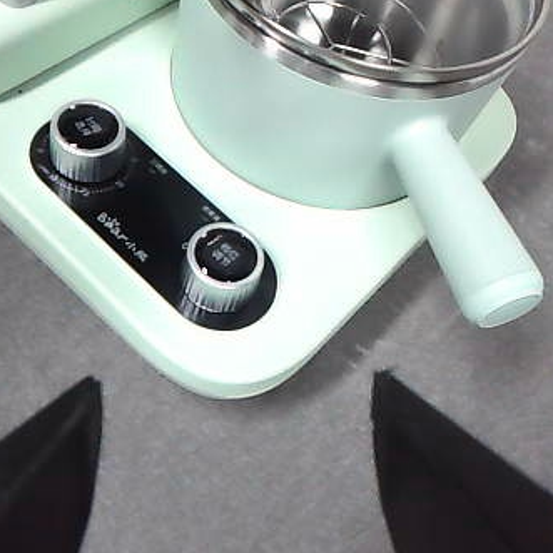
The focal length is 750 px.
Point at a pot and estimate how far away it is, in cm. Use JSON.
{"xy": [339, 55], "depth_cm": 28.5}
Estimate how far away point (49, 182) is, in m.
0.333
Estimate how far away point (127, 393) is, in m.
0.347
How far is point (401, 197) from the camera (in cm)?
36.7
